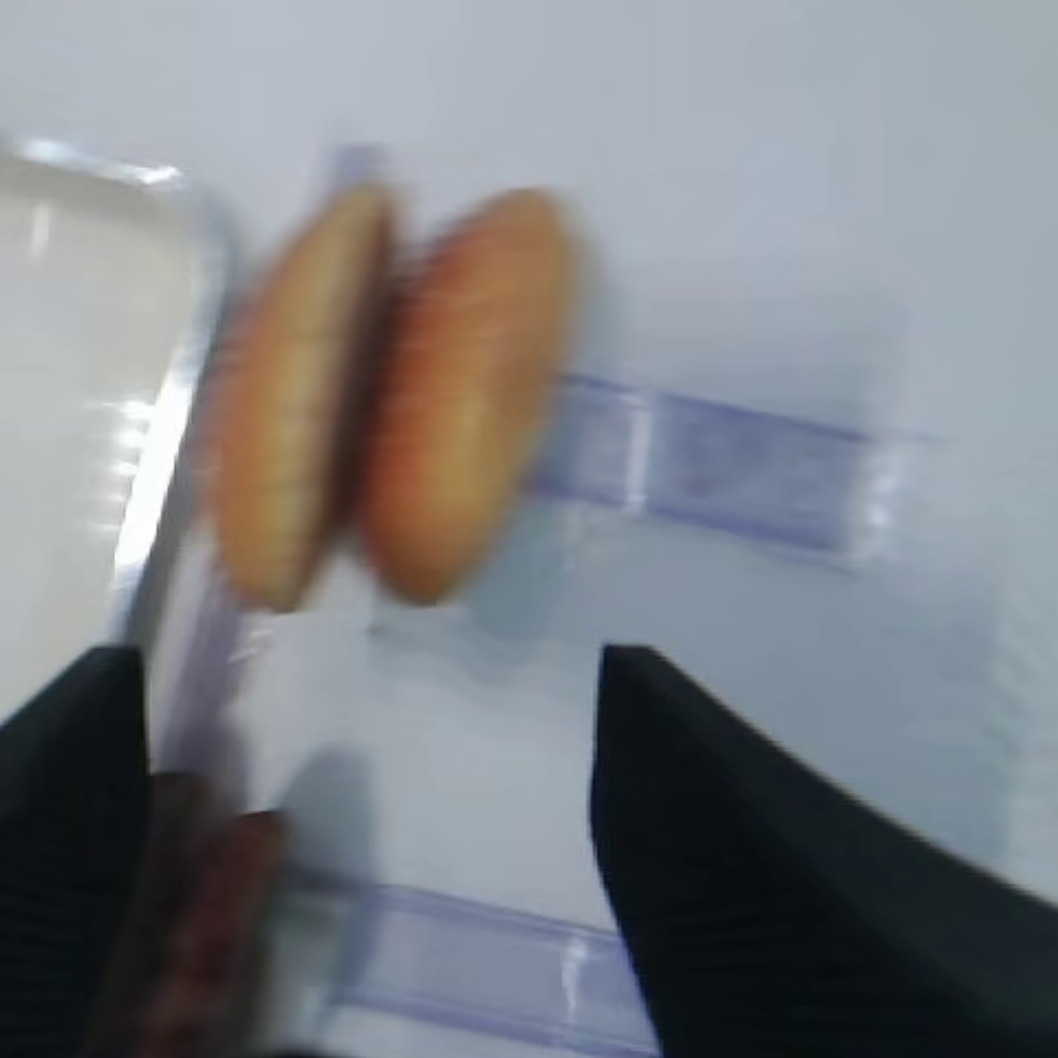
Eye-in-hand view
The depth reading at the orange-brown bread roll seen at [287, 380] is 0.212 meters.
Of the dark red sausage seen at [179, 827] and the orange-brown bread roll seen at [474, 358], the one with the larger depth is the dark red sausage.
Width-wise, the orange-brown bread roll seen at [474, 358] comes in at 0.034 meters.
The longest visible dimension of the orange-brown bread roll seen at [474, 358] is 0.091 meters.
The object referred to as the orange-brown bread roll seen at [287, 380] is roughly 0.088 meters long.
